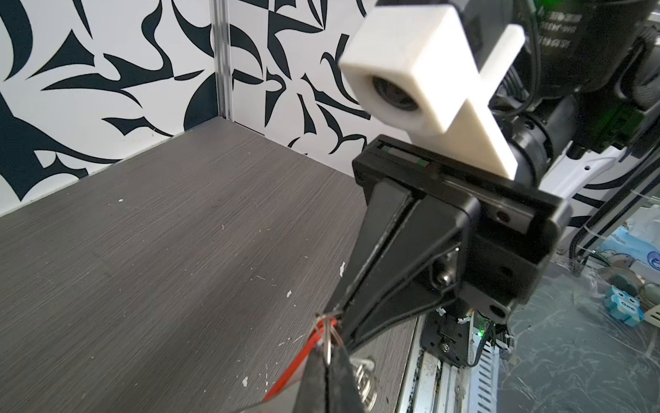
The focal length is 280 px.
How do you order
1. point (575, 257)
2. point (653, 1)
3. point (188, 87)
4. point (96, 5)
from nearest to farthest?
point (653, 1)
point (96, 5)
point (575, 257)
point (188, 87)

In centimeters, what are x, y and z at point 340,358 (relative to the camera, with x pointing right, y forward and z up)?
(0.3, 8.6, -4.3)

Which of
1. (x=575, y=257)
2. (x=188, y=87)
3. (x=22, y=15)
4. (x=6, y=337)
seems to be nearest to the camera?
(x=6, y=337)

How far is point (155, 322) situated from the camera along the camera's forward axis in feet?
1.321

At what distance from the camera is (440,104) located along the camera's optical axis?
0.267ft

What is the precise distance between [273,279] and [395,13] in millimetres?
459

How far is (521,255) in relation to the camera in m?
0.129

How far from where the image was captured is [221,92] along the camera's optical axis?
868 mm

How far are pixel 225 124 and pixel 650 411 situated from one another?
1047 millimetres

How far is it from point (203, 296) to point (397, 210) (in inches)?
16.23

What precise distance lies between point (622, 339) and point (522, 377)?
25.1 centimetres

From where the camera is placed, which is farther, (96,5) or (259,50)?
(259,50)

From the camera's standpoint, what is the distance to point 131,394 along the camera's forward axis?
33.9cm

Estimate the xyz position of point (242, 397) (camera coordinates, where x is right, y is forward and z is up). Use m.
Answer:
(-0.113, 0.358, -0.227)

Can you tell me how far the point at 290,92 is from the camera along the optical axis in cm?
79.1

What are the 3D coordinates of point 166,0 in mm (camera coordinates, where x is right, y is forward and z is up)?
(-375, 630, 440)

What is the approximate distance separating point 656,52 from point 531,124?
9.3cm

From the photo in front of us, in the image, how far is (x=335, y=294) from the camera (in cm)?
12.8

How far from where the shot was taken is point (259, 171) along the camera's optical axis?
705 mm

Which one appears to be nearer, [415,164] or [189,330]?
[415,164]

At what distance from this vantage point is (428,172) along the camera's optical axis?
137mm

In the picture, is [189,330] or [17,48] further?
[17,48]

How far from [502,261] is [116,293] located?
1.670ft
